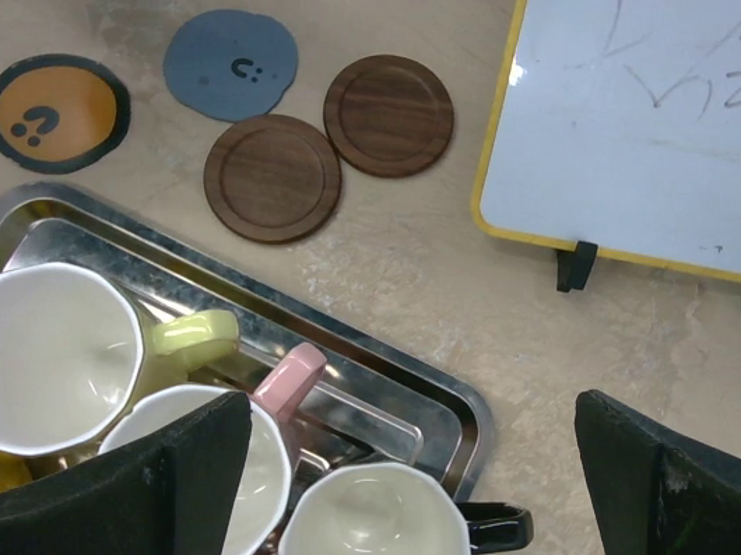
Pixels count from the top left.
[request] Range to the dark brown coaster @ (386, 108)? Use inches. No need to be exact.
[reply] 15 inches.
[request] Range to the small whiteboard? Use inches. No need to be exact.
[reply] 13 inches.
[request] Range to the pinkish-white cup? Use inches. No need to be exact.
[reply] 10 inches.
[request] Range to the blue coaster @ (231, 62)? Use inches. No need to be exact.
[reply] 15 inches.
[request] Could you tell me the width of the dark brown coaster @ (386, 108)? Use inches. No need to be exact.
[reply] 4 inches.
